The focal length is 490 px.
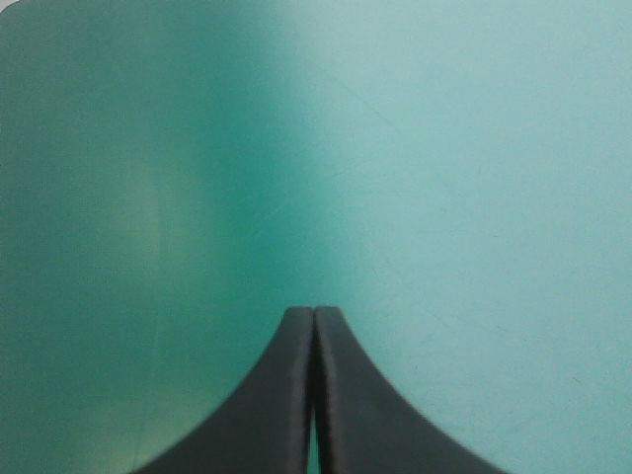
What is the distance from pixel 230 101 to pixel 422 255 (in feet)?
0.810

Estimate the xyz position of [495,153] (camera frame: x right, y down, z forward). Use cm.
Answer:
(16.2, -5.3, 43.5)

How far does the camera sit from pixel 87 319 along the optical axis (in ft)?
1.380

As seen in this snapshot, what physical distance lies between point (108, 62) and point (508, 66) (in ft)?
1.368

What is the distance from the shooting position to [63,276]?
441mm

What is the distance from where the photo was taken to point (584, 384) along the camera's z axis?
35.1 centimetres

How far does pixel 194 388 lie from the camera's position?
0.385 meters

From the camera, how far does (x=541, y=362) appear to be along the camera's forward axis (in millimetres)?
360

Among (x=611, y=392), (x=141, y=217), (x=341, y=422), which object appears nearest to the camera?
(x=341, y=422)

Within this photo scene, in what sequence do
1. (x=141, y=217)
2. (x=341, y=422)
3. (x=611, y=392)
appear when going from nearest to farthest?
(x=341, y=422) < (x=611, y=392) < (x=141, y=217)

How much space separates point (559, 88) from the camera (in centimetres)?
45.3

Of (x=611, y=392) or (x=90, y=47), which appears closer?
(x=611, y=392)

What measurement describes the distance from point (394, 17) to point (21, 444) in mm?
511

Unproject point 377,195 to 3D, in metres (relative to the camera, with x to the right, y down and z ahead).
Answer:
(0.058, -0.016, 0.433)

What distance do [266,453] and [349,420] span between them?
0.014m

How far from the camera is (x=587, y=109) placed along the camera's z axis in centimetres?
44.1

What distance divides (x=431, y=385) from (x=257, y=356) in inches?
5.30

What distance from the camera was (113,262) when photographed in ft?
1.444

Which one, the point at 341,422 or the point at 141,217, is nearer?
the point at 341,422

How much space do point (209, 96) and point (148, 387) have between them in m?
0.284

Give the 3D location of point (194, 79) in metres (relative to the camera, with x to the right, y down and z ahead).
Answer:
(-0.124, -0.140, 0.515)

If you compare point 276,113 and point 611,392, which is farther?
point 276,113

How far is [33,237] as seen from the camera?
461 millimetres
